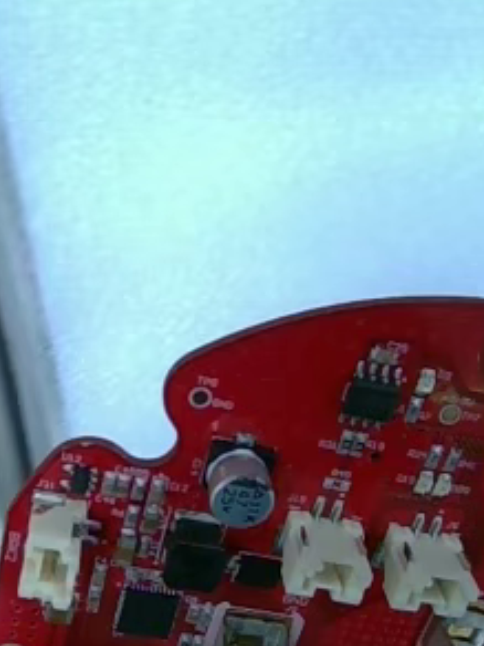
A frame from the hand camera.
### I'd like to know the distance between the point at (149, 100) and the point at (49, 16). Give it in m. Leave out the unit.
0.028

### Please tell me the depth of the point at (104, 200) as seen from the camera. Give it in m. Leave out the unit.
0.202

### What's the straight distance from the point at (348, 63) over to the point at (109, 324), in m? Leave out the unit.
0.081

### Compute the depth of the point at (23, 105) in camera coordinates. Give it in m. Leave out the unit.
0.192

### Roughly how far is the point at (23, 105) from the point at (166, 275) in the actual scene, in m? Leave out the unit.
0.051

